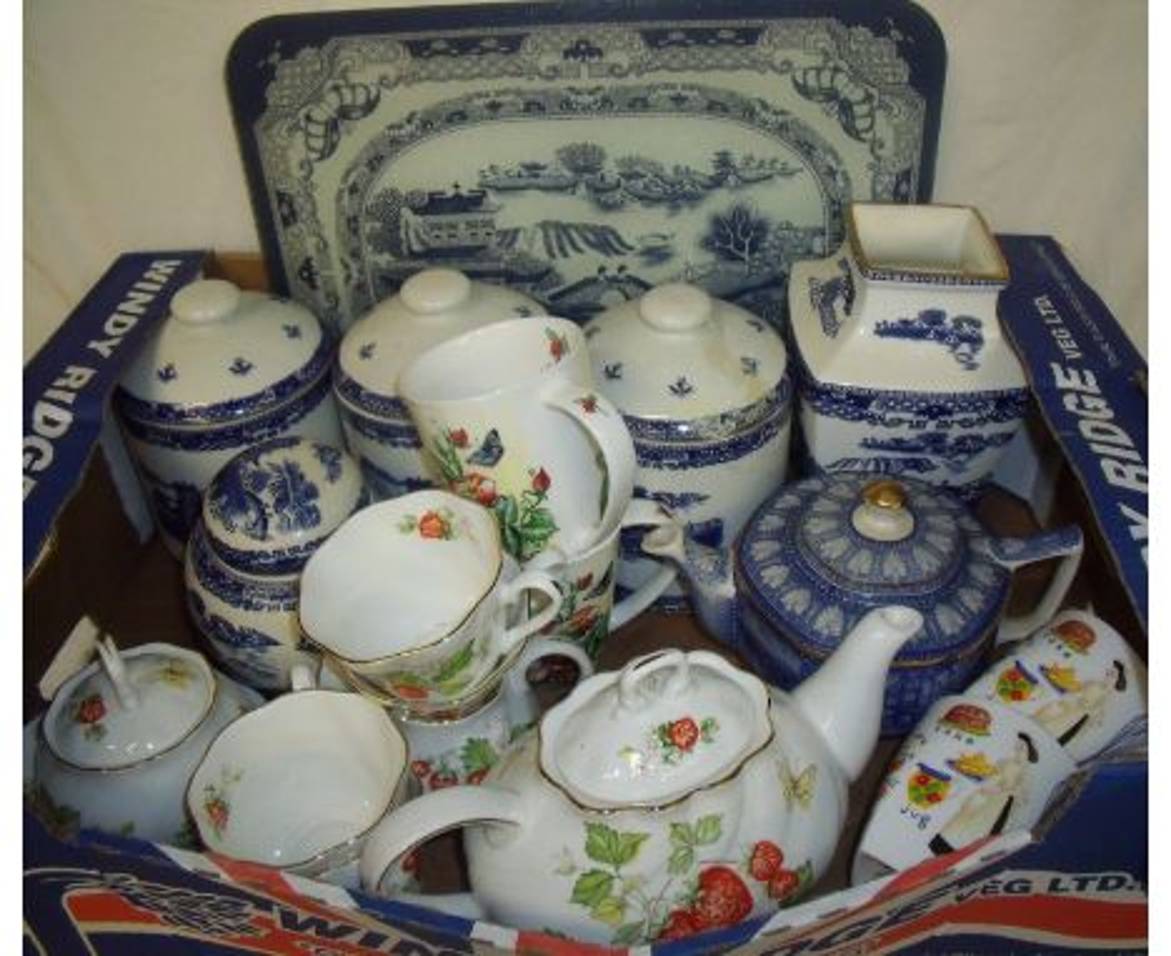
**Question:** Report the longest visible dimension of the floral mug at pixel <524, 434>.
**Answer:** 11.9 cm

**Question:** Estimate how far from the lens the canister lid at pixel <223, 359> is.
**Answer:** 92.6 cm

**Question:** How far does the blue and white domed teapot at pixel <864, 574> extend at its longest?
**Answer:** 20.8 cm

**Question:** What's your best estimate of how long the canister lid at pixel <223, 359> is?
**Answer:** 11.4 cm

